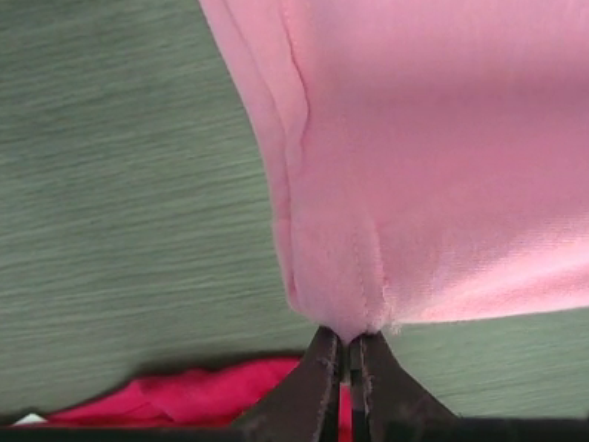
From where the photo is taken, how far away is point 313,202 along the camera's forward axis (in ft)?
0.68

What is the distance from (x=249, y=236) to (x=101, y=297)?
7.2 centimetres

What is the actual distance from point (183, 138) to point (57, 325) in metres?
0.12

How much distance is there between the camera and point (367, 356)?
10.9 cm

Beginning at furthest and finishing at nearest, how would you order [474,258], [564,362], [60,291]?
[564,362] → [60,291] → [474,258]

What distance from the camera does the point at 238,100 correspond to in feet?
0.63

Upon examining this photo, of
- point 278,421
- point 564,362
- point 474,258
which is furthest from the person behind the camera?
point 564,362

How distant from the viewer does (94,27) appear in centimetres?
18.0

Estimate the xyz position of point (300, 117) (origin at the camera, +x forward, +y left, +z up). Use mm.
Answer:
(192, -2, 33)

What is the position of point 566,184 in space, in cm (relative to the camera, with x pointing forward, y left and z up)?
(19.3, -9.4, 1.3)

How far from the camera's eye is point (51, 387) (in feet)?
0.96

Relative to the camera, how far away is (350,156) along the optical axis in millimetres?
198

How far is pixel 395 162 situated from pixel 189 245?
0.09 meters

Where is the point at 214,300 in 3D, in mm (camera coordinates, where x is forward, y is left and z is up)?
(250, 33, -34)

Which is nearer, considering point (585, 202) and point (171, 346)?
point (585, 202)

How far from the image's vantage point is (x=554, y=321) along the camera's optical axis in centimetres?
25.2

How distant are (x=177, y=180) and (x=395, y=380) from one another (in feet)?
0.45

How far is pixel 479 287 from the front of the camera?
0.21 metres

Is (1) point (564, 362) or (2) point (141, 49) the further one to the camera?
(1) point (564, 362)

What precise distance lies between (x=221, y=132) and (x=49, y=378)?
6.52 inches

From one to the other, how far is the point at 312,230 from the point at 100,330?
0.11 m

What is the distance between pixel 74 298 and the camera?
25.3 cm
